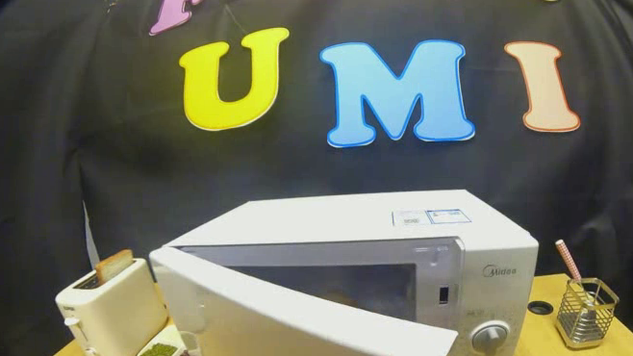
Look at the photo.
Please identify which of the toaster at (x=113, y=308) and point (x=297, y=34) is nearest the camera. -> The toaster at (x=113, y=308) is closest.
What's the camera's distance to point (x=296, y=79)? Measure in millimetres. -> The depth is 772 millimeters.
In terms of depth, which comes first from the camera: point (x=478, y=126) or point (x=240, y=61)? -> The nearer one is point (x=478, y=126).
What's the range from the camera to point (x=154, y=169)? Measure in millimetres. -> The depth is 857 millimeters.
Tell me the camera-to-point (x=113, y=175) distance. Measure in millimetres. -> It's roughly 885 millimeters from the lens.
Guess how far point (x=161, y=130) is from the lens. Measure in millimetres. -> Somewhere near 851 millimeters.
